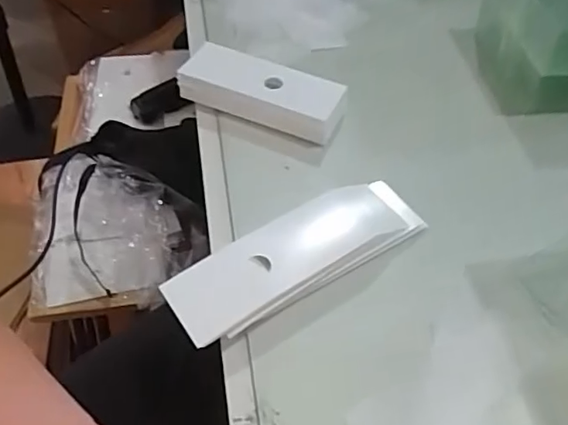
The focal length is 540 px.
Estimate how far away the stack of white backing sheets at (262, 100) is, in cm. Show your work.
Opposite edges: (180, 67), (341, 117)
True span: about 15.4 cm
Span in pixels = sqrt((341 - 180)^2 + (117 - 67)^2) = 169 px
Distance = focal length * true span / span in pixels = 540 * 15.4 / 169 = 49.2 cm
